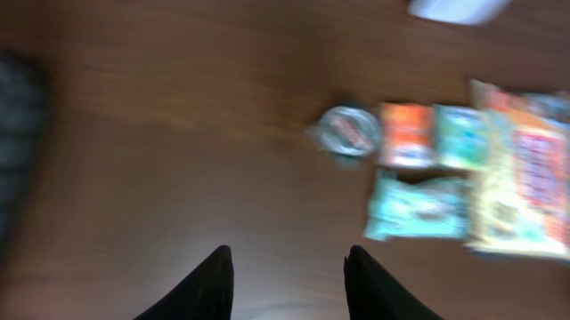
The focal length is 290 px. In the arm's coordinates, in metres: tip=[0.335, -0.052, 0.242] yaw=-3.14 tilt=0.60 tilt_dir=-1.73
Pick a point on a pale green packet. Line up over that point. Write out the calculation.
Pale green packet: pixel (461, 143)
Where the gripper would land: (262, 216)
Offset right in the image: about 0.234 m
Offset up in the image: about 0.089 m
Image right, in the arm's axes = (cos(yaw), sin(yaw)) = (cos(-3.14), sin(-3.14)) = (-1.000, -0.002)
Image up, in the arm's axes = (-sin(yaw), cos(yaw)) = (0.002, -1.000)
Move = offset right * image right + offset up * image up = 0.234 * (-1.000, -0.002) + 0.089 * (0.002, -1.000) = (-0.234, -0.089) m
Goal = tip + move = (0.335, -0.052) + (-0.234, -0.089) = (0.101, -0.141) m
Length of the move = sqrt((-0.234)^2 + (-0.089)^2) = 0.250 m
Lined up to begin with (within 0.02 m)? 0.250 >= 0.02, so no
